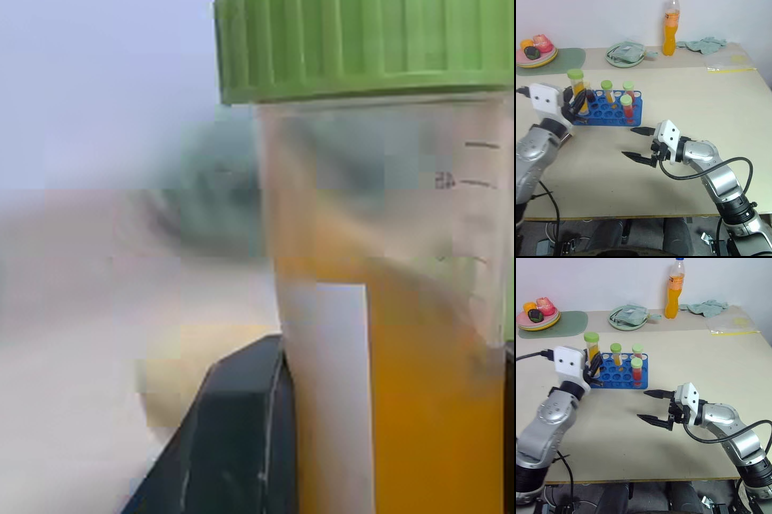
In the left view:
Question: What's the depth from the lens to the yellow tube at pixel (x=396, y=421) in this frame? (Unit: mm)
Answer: 82 mm.

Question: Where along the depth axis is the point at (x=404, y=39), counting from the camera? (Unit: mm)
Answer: 73 mm.

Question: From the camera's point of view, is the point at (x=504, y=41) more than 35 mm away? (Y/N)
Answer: Y.

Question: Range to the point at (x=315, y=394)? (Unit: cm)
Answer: 8.6 cm.

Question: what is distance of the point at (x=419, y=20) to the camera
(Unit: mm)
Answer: 73 mm.

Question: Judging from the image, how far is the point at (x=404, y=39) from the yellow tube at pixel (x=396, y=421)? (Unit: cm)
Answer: 3.6 cm.

